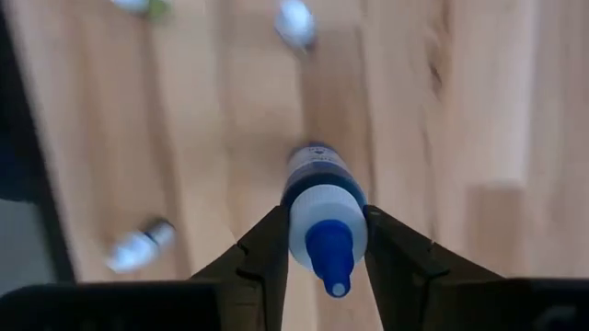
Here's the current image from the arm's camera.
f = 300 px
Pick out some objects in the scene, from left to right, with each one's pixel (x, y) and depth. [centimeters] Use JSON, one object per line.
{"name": "small white bottle", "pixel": [139, 248], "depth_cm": 18.3}
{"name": "small white bottle", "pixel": [294, 23], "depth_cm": 13.8}

